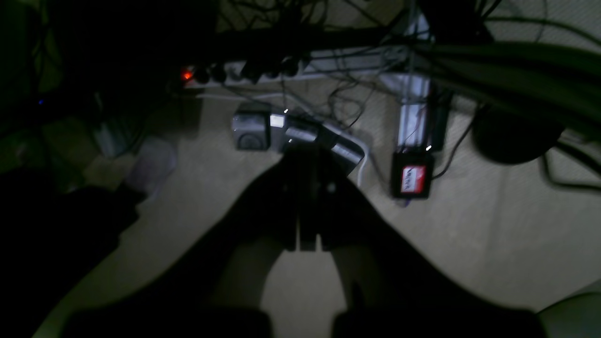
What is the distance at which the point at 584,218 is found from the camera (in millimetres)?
331

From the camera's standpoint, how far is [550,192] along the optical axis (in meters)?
0.323

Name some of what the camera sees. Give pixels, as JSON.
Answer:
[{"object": "red-labelled black box", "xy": [412, 176]}, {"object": "power strip", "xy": [244, 72]}]

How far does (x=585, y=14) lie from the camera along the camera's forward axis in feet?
0.816

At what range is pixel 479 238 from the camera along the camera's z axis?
360 mm

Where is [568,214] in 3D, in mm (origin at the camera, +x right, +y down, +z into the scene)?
(348, 57, 331)

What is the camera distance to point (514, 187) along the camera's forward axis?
12.76 inches

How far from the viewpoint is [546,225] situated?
34.0 cm

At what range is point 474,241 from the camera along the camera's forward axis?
36.4 cm

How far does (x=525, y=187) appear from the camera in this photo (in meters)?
0.323
